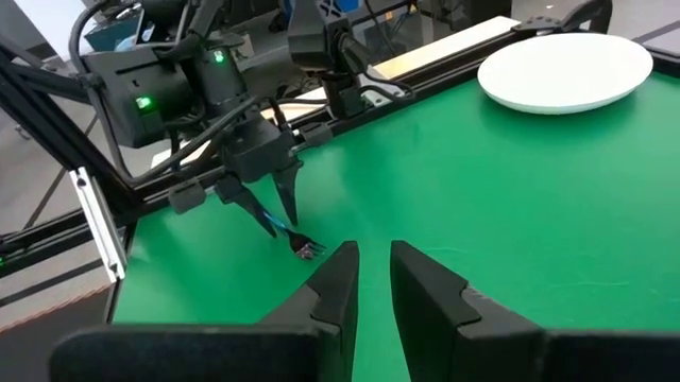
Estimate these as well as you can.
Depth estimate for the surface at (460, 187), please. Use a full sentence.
Along the camera's viewing axis, the surface at (460, 187) is 14.8 in out.
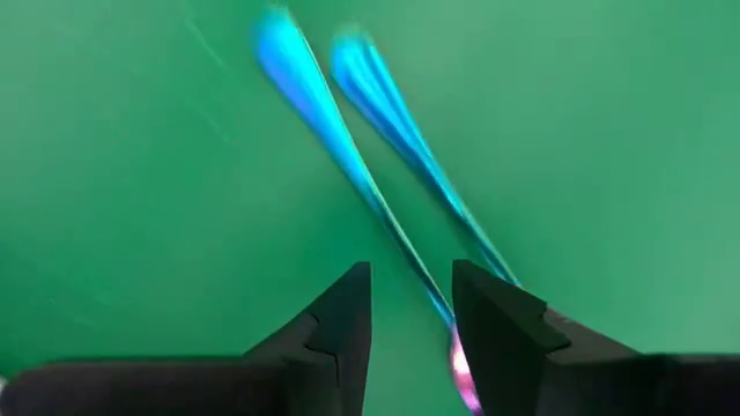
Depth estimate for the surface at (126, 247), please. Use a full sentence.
Along the camera's viewing axis, the surface at (126, 247) is 5.2 in out.
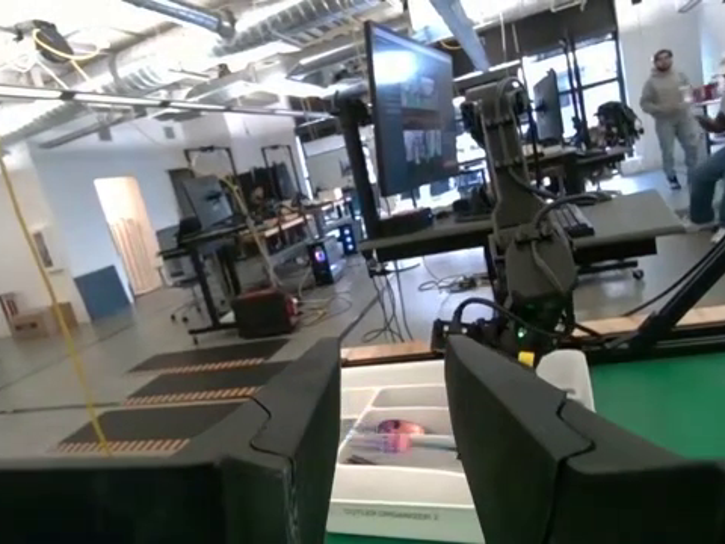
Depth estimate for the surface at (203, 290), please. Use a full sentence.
Along the camera's viewing axis, the surface at (203, 290) is 180.2 in out.
